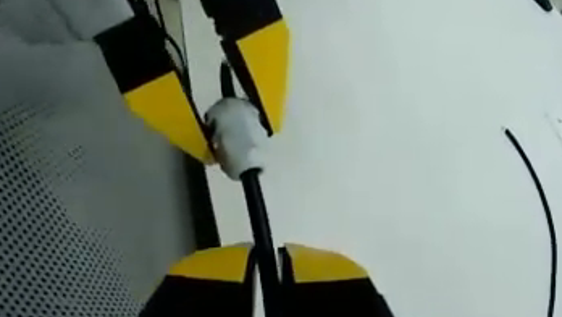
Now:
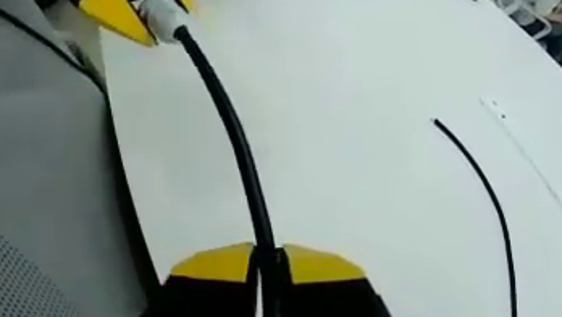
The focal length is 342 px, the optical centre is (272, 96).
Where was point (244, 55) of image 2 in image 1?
[328, 37]
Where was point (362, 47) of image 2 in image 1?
[441, 44]
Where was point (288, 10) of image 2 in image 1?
out of view
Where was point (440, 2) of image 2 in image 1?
[514, 8]
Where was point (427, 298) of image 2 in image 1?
[475, 308]
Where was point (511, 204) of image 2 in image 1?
out of view
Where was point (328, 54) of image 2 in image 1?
[409, 46]
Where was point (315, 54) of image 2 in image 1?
[397, 45]
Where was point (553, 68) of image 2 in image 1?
out of view
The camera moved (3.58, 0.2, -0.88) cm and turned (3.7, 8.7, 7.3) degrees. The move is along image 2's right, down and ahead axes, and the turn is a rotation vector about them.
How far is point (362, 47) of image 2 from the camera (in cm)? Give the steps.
In image 1: (441, 44)
Lens distortion: too large to triangulate
Depth ~ 55.7 cm
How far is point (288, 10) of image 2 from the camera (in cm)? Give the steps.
In image 1: out of view, so can't triangulate
Depth ~ 58.9 cm
